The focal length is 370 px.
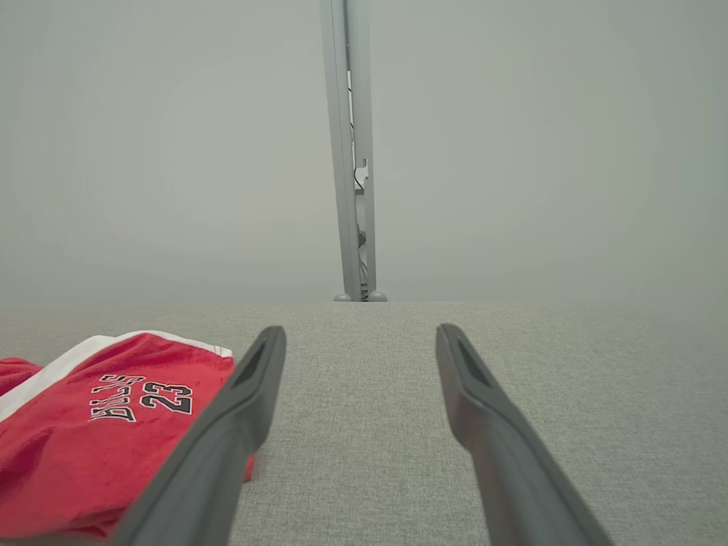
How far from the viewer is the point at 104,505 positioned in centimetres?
17.4

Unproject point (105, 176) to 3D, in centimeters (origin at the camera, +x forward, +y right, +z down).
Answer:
(72.3, -50.1, -18.7)

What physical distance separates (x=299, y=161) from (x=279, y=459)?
1.841ft

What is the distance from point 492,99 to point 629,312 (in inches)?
15.62

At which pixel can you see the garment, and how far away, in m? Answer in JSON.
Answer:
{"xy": [60, 433], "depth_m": 0.194}

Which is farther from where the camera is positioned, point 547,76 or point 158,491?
point 547,76

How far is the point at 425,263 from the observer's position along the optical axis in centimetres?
75.8

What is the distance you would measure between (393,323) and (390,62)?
449 mm

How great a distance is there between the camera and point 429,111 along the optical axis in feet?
2.136

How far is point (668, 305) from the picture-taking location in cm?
74.0

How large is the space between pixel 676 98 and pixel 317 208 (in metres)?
0.616

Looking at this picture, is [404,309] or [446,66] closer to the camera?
[404,309]

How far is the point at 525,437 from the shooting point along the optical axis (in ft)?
0.229

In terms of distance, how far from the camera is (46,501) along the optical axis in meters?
0.173

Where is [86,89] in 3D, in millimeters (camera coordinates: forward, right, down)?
(665, -493, -326)

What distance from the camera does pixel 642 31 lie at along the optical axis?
0.582m

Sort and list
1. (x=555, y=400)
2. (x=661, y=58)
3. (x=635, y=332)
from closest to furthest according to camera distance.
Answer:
(x=555, y=400) < (x=635, y=332) < (x=661, y=58)

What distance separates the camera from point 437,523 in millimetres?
198
